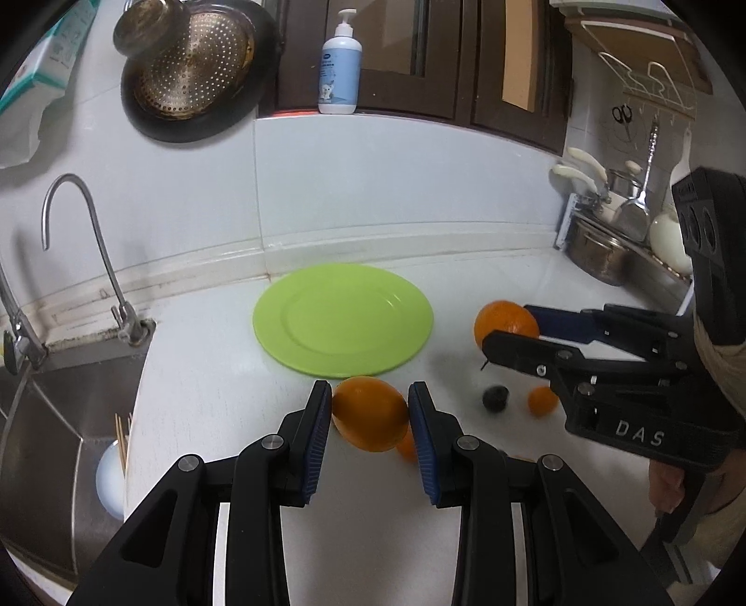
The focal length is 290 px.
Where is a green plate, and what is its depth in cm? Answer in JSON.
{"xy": [340, 320], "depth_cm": 35.1}
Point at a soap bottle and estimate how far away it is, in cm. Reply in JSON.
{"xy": [335, 93], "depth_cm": 31.9}
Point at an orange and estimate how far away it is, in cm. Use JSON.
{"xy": [369, 411], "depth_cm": 11.0}
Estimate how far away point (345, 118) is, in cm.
34.2
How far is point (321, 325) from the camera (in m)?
0.344
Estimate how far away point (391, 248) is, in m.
0.491
